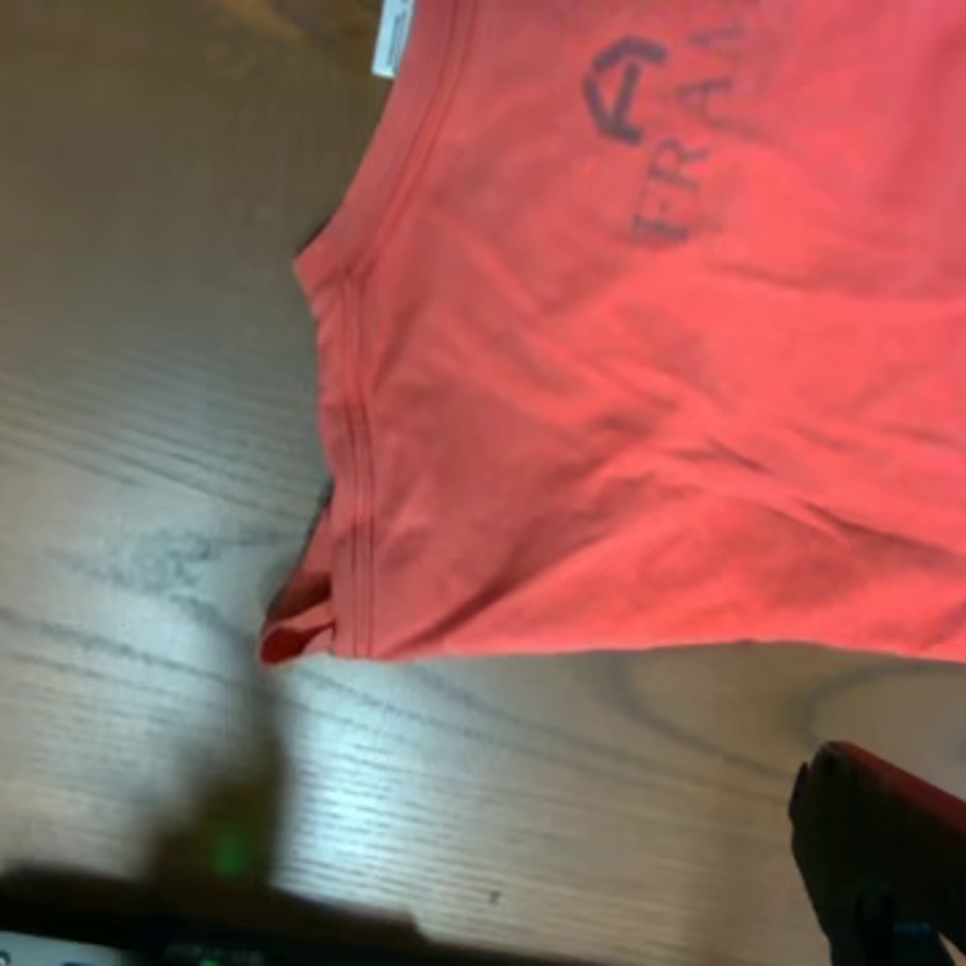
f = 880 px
To reach the T-shirt at x=768, y=264, the hand has to go right.
The distance separating the white tag at x=393, y=44 from the fingertips is 30.0 cm.
In the pointing direction, the distance still to close between the jaws and the T-shirt at x=768, y=264 is 28.1 cm.
